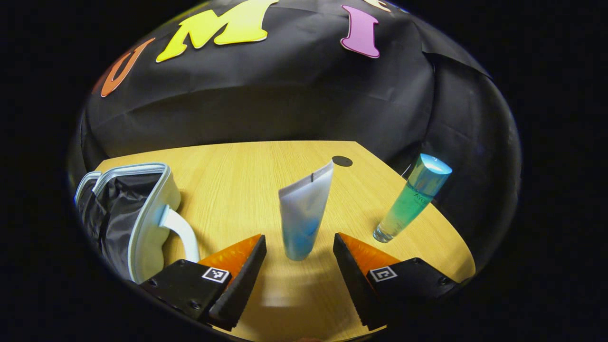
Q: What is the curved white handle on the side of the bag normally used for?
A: It is used for holding and carrying the bag.
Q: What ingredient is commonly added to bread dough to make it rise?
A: Yeast
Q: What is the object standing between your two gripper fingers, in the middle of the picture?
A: A white and blue squeeze tube
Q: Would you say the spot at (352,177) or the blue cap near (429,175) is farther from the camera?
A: the spot at (352,177)
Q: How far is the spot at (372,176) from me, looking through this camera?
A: around 334 mm
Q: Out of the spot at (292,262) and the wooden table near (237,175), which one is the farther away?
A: the wooden table near (237,175)
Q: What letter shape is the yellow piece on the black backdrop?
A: The letter M
